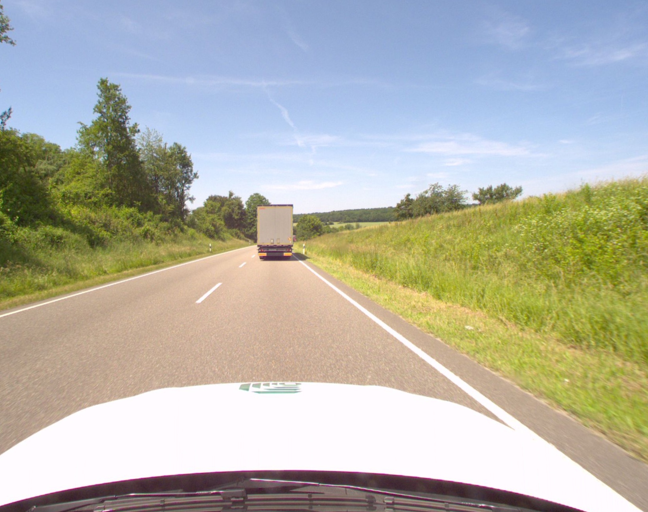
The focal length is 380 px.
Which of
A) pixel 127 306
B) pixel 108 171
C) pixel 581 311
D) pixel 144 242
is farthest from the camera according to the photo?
pixel 108 171

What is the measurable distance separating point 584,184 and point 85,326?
17.7 meters

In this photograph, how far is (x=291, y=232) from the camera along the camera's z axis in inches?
1015

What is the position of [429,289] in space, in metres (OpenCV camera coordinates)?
(2.77, 0.87, 11.20)

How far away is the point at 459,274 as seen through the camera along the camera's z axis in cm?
993

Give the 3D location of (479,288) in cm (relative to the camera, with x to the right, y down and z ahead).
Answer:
(321, 66, 886)

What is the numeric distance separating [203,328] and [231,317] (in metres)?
0.98

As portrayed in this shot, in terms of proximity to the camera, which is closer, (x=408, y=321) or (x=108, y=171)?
(x=408, y=321)

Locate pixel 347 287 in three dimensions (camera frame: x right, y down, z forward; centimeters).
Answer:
(61, 94, 1230)

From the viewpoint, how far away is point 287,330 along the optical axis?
6.46 meters

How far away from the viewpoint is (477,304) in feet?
28.6

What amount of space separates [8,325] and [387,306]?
24.5ft

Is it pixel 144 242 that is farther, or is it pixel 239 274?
pixel 144 242

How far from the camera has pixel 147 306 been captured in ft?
27.7

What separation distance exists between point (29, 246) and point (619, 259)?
2146 cm

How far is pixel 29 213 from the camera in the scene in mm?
20219

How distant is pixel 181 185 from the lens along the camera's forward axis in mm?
68832

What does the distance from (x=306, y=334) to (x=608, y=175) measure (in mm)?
17865

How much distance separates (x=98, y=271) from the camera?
16.0 meters

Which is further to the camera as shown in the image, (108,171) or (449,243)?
(108,171)

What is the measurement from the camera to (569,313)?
6.29 m

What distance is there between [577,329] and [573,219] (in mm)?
6118

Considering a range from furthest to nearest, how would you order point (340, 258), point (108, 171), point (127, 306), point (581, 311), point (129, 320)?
point (108, 171) > point (340, 258) > point (127, 306) > point (129, 320) > point (581, 311)
